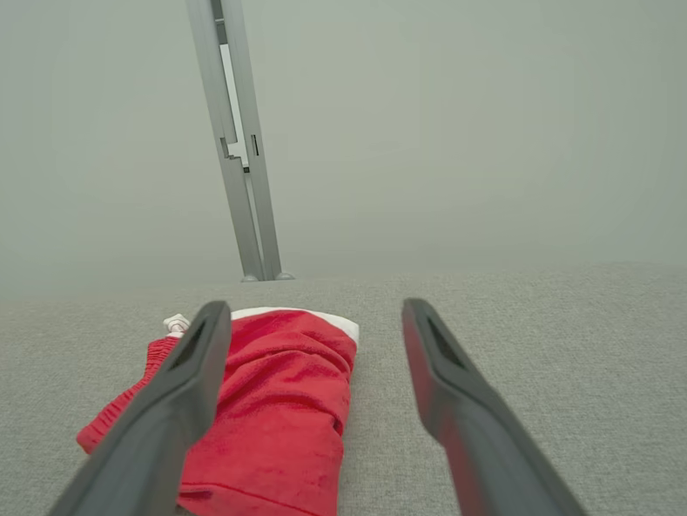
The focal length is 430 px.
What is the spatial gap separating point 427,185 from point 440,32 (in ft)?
0.757

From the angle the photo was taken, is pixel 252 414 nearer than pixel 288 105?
Yes

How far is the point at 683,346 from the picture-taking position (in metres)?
0.346

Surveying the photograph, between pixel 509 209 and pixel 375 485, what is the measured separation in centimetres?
63.3

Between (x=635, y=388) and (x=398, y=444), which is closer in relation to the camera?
(x=398, y=444)

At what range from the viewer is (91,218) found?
78.9 cm

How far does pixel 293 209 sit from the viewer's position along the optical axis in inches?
30.76

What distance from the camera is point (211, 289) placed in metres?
0.501

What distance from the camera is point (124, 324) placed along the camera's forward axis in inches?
16.57

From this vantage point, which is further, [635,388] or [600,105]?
[600,105]

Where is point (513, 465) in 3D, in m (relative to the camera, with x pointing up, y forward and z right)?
(-0.032, 0.066, 0.026)

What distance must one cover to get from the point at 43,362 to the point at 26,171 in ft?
1.857

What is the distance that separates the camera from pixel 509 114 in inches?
28.21

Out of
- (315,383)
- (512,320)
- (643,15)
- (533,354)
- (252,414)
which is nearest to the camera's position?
(252,414)

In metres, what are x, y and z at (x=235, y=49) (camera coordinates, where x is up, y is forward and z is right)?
(0.333, 0.683, -0.173)

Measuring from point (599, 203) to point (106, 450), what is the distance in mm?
858

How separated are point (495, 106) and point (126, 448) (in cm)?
75.2

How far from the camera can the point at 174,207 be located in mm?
782

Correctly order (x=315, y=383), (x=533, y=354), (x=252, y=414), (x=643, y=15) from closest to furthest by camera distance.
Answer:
(x=252, y=414) → (x=315, y=383) → (x=533, y=354) → (x=643, y=15)

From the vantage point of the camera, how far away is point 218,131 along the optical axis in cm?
73.0

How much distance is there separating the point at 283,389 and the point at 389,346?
13.5 centimetres

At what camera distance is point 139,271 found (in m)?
0.831

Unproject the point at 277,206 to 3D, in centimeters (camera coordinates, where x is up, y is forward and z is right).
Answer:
(9.4, 77.9, -12.1)
